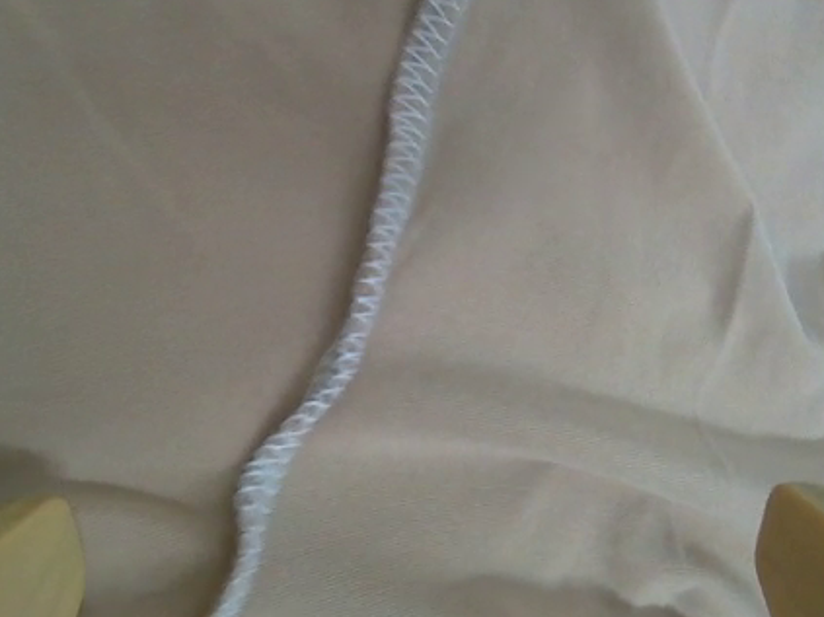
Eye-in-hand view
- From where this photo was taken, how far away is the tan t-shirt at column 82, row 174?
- 10.0cm from the camera.
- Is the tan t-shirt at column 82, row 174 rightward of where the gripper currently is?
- No.
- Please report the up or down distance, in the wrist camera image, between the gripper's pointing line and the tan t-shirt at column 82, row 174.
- The tan t-shirt at column 82, row 174 is 3.7cm up.
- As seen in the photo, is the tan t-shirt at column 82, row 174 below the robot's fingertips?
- No.
